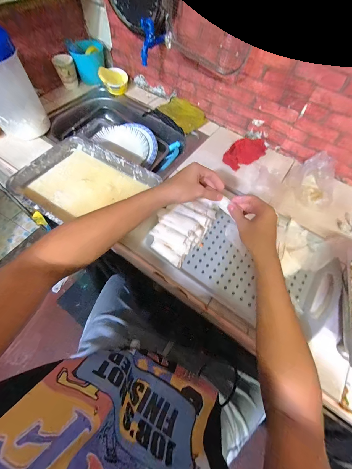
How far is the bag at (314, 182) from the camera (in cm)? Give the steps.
Edge pixels: (322, 151), (318, 206)
Real span ~ 16.5 cm
Span in the image = sqrt((322 - 318)**2 + (206 - 151)**2) = 55 px
Focal length ~ 200 px
Distance from the camera = focal length * real span / span in the image = 200 * 16.5 / 55 = 60.0 cm
